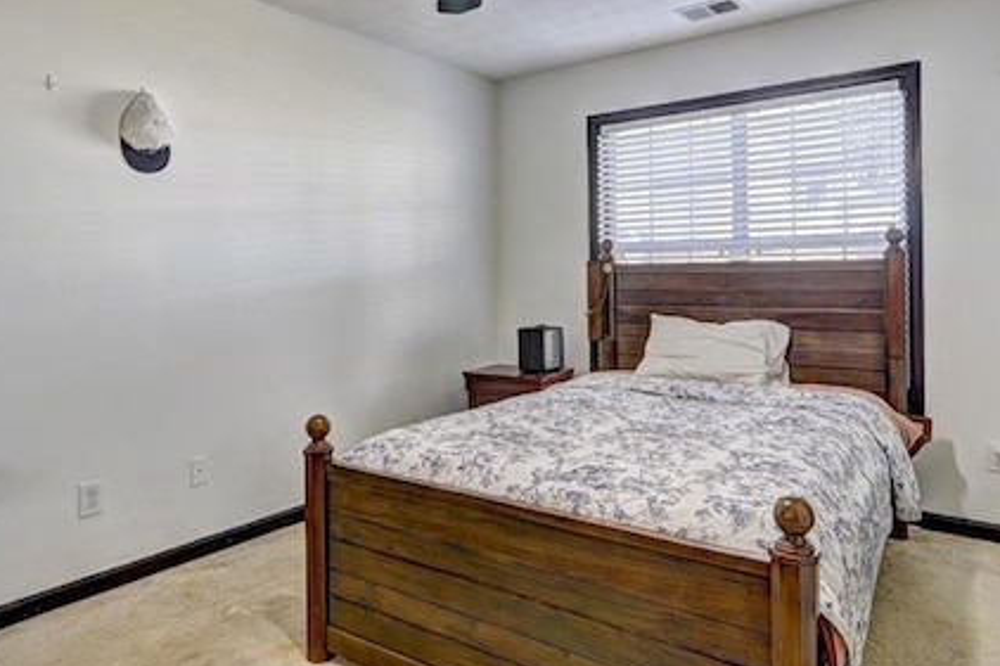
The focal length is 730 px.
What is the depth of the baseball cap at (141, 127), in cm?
285.9
